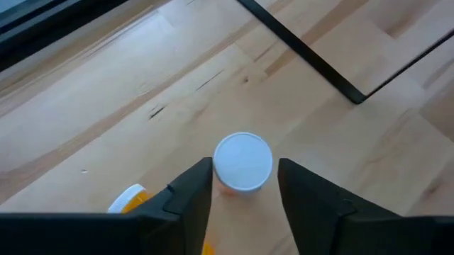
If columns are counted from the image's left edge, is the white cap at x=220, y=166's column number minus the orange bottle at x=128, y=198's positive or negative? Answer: positive
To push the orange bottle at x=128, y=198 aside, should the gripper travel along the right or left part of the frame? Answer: left
